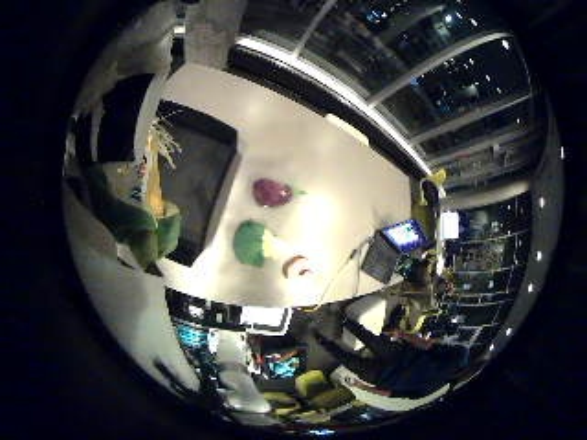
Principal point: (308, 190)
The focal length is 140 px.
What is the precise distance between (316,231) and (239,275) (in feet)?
1.148

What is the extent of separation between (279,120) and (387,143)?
2120 mm

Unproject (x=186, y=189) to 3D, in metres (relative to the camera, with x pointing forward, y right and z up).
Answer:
(0.353, -0.418, -0.019)

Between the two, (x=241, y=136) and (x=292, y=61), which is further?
(x=292, y=61)

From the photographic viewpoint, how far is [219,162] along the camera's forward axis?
0.426 meters

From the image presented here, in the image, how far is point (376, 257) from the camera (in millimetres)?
707

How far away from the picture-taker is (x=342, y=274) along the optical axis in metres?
0.591

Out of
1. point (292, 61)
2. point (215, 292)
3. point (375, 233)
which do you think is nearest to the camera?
point (215, 292)

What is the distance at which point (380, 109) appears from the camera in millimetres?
2026

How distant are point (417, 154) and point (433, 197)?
1.105 metres

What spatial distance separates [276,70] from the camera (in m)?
1.238

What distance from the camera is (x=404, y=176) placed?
43.33 inches

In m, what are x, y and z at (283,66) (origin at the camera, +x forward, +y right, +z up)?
(1.189, -0.310, 1.280)

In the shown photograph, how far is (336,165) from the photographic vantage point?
2.307ft

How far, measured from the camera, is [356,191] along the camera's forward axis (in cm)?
74.4

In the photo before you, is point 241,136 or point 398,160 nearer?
point 241,136

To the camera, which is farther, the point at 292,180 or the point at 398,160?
the point at 398,160

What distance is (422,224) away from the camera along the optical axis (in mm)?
1143

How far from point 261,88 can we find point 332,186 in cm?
60.4

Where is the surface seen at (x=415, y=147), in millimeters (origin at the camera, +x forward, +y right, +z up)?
(2512, 2278, 804)

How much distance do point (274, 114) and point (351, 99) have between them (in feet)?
4.668

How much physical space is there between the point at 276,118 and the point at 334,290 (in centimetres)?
85.9

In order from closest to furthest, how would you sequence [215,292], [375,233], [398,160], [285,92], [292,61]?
[215,292]
[375,233]
[292,61]
[285,92]
[398,160]
